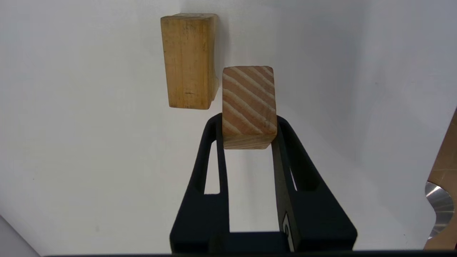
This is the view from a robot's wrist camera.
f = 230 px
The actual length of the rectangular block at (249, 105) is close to 4.2 centimetres.
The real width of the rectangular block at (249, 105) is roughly 2.5 centimetres.
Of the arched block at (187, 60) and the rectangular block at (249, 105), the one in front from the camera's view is the rectangular block.
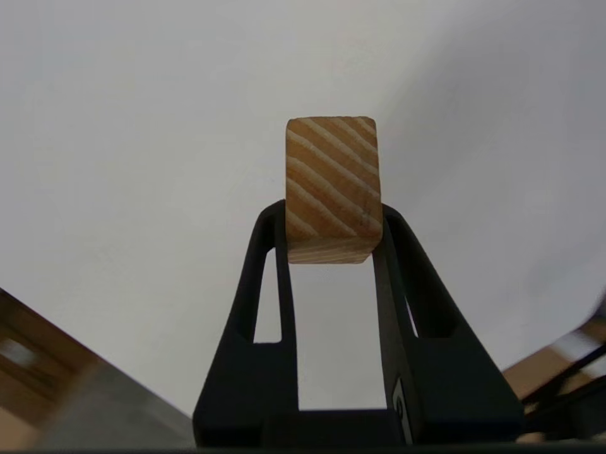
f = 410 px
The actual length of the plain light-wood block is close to 4.4 centimetres.
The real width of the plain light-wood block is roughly 2.6 centimetres.
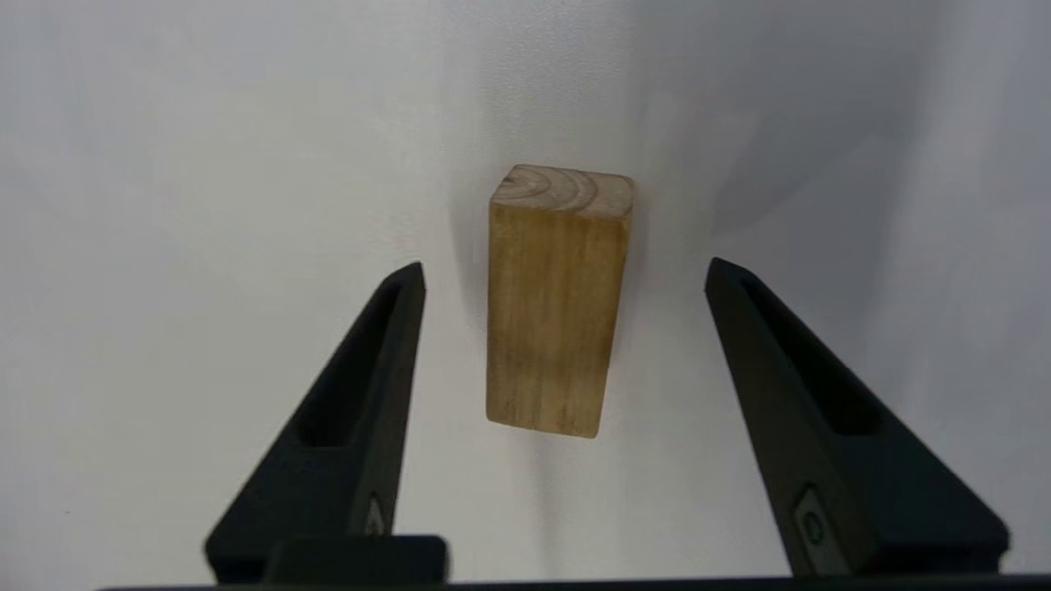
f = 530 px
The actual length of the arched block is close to 6.2 centimetres.
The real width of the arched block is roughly 2.7 centimetres.
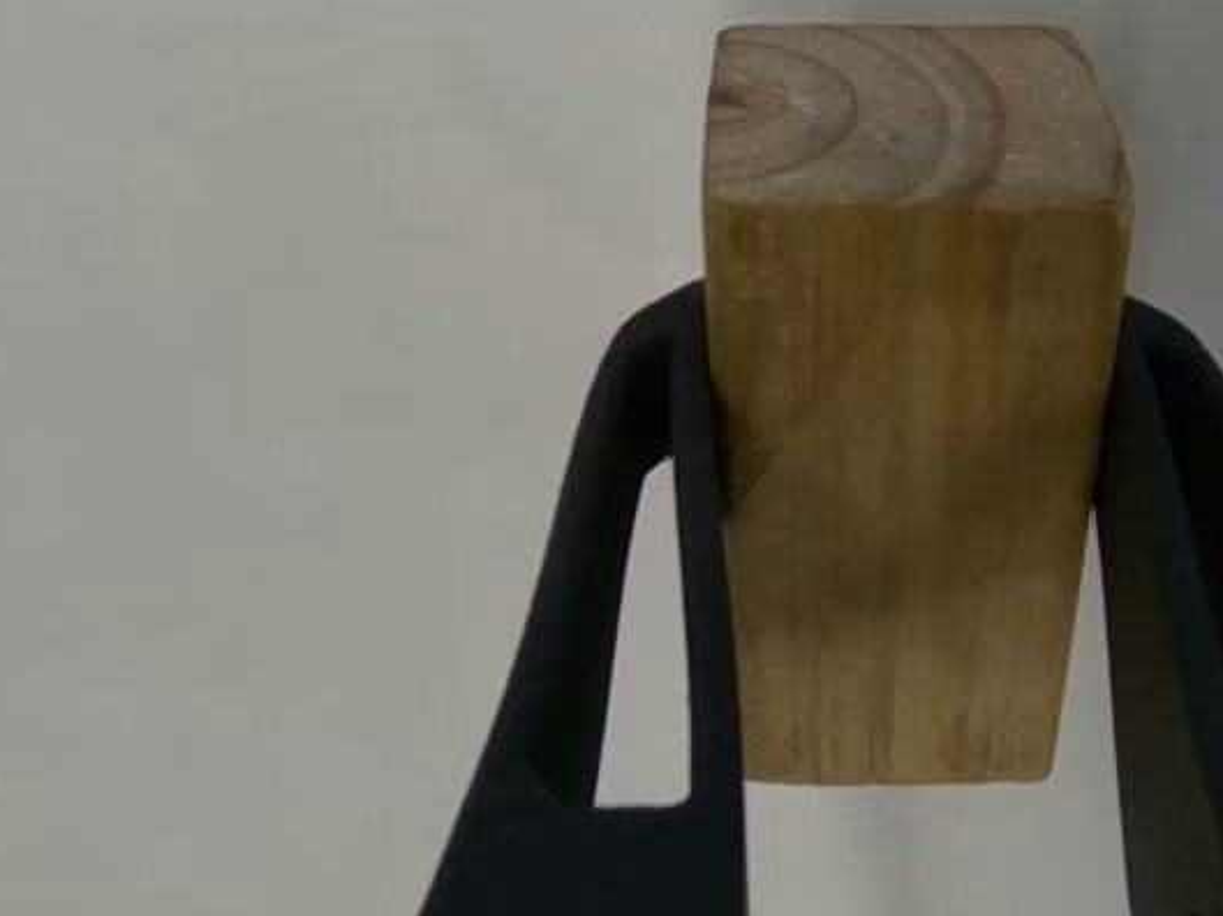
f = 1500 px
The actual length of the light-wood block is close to 6.4 centimetres.
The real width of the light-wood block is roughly 2.9 centimetres.
